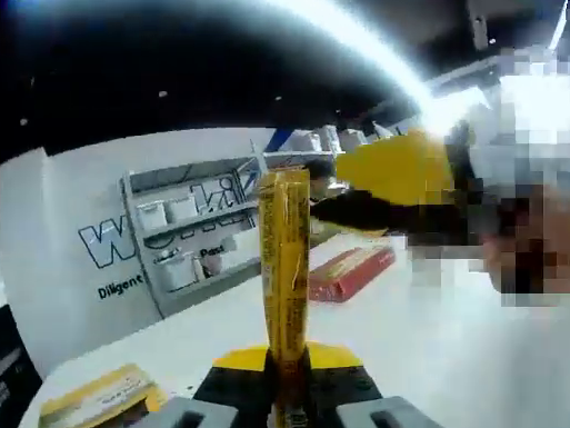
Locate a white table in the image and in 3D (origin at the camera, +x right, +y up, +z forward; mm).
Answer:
(468, 378), at (172, -149, 126)

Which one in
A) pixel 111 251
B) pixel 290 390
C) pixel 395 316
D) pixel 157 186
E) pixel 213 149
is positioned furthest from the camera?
pixel 213 149

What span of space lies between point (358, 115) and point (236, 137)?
2.597m

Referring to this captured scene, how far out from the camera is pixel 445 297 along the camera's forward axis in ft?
0.936

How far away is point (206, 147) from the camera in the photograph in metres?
2.906

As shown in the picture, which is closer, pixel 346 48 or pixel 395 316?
pixel 395 316

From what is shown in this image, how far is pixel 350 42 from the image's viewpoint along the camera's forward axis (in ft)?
7.165

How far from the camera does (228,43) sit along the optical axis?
1.782 m

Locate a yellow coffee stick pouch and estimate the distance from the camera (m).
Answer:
[283,289], 0.084 m

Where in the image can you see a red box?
(351, 272)

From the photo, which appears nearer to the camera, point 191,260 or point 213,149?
point 191,260

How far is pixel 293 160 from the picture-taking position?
3.386 meters

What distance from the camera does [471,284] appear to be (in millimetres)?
277

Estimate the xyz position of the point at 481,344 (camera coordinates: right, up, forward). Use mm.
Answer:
(213, -135, 155)

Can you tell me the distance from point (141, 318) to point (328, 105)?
400.8cm

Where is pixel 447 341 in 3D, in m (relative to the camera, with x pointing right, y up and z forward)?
(0.189, -0.145, 0.194)

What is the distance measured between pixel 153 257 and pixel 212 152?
1572mm

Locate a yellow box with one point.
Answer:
(96, 406)

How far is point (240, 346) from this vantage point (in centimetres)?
40.6

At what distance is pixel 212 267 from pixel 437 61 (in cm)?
451.8

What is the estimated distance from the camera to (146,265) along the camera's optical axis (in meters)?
1.656
